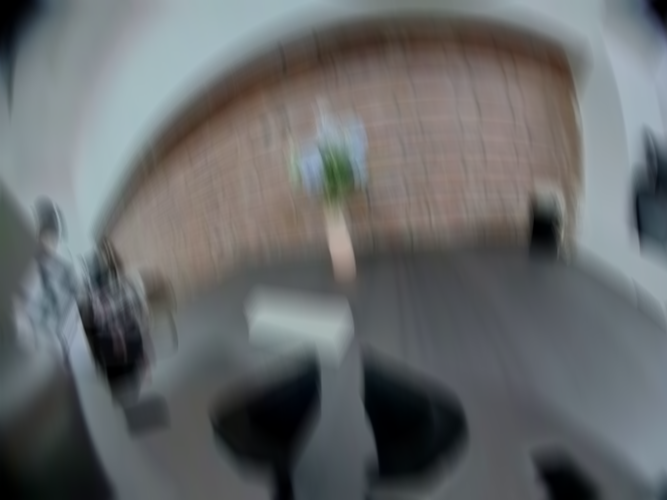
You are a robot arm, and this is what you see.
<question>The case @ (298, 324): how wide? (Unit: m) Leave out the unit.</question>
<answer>0.058</answer>
